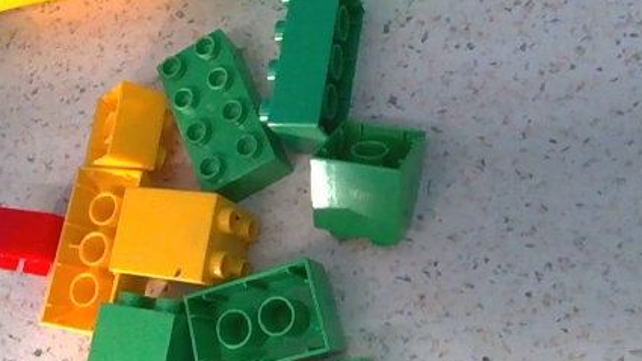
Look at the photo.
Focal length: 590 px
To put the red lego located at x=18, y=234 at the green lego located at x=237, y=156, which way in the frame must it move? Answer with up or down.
up
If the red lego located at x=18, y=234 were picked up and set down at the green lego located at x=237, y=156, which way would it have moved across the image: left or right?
right
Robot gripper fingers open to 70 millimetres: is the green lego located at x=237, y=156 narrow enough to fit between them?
Yes.
